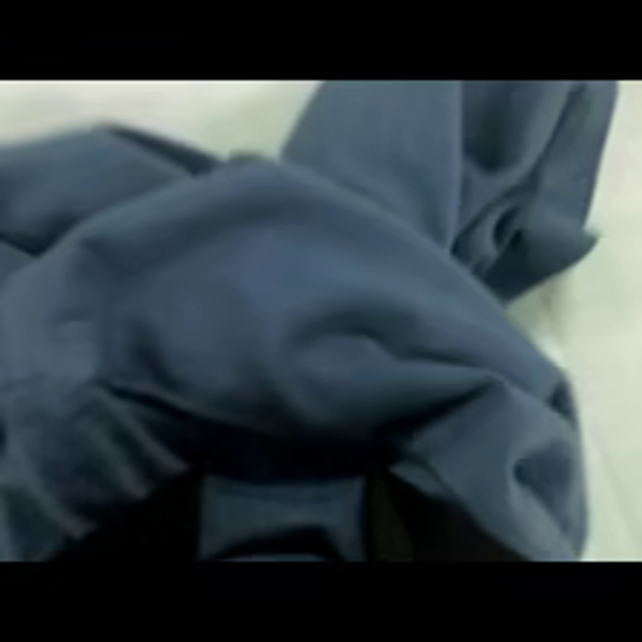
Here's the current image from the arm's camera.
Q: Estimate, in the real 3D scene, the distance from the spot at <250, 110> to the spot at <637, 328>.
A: 158 mm
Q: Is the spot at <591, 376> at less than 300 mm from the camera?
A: yes
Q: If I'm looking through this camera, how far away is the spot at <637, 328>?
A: 231 mm
